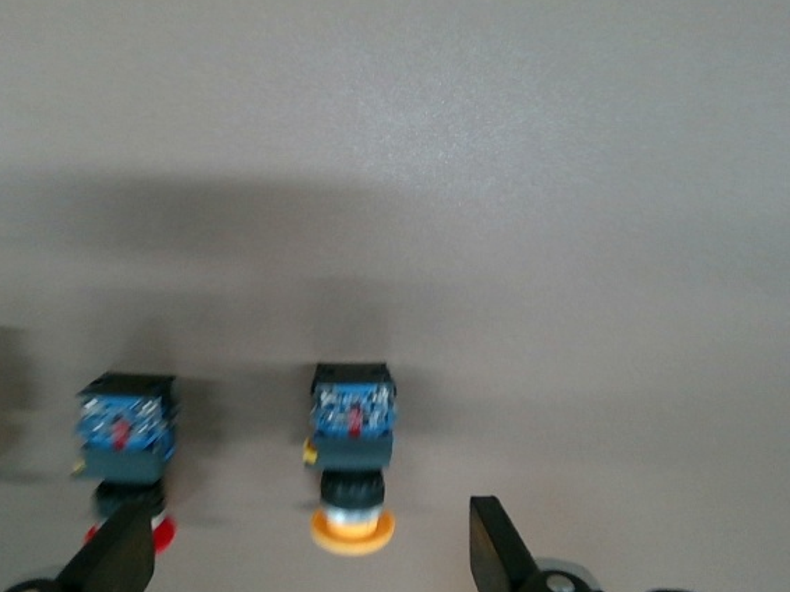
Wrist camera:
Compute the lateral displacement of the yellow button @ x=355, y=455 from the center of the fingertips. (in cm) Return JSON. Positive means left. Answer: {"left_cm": -1.5}
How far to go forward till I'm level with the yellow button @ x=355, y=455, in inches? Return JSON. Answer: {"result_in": 2.7}
